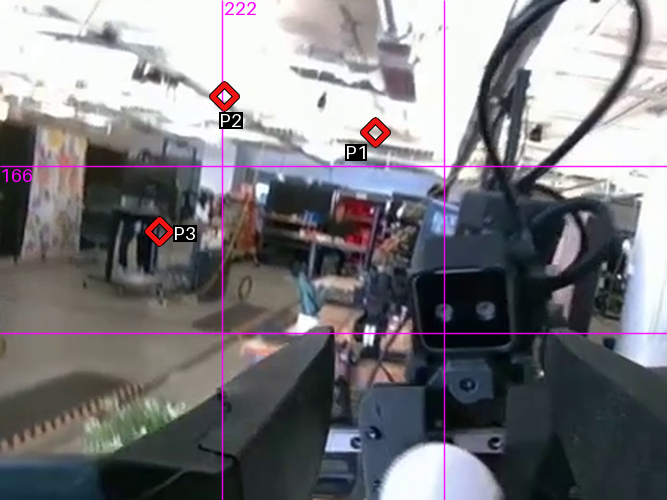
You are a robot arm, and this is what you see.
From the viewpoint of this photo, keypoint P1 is five hundred seventy-seven centimetres away.
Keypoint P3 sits six hundred seven centimetres from the camera.
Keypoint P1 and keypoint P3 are two hundred sixty-one centimetres apart.
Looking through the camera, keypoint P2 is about five hundred ninety-five centimetres away.
